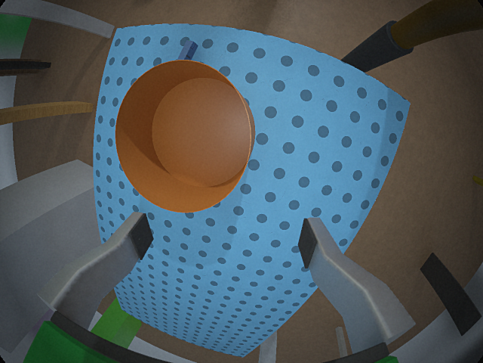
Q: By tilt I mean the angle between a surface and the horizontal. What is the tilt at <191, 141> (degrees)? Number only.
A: 0
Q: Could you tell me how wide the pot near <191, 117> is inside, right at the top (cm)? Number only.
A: 25
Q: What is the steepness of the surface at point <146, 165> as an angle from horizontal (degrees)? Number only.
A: 88
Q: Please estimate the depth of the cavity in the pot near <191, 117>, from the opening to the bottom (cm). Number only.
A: 12
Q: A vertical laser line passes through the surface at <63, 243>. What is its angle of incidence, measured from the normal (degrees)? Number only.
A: 90
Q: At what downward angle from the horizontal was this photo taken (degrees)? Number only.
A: 70
